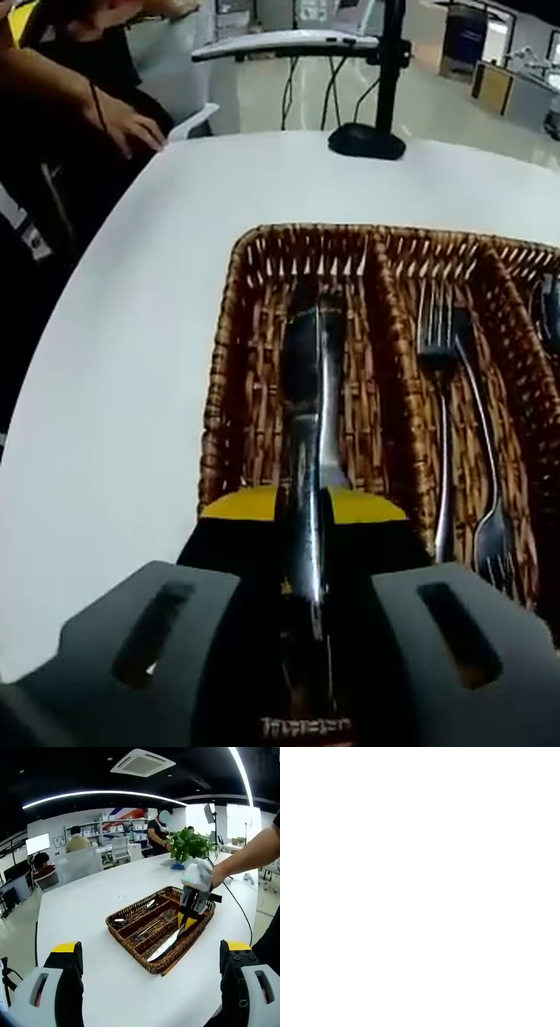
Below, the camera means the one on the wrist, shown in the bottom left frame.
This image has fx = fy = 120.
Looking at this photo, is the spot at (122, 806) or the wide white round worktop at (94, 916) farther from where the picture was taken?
The spot at (122, 806) is further away.
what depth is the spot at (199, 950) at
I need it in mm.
Depth: 299 millimetres.
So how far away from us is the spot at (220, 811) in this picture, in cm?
I'd estimate 373.6 centimetres.
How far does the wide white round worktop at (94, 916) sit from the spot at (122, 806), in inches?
I get 206.3 inches.
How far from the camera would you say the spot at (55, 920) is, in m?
The depth is 0.490 metres.
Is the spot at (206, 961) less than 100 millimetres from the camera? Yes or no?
no
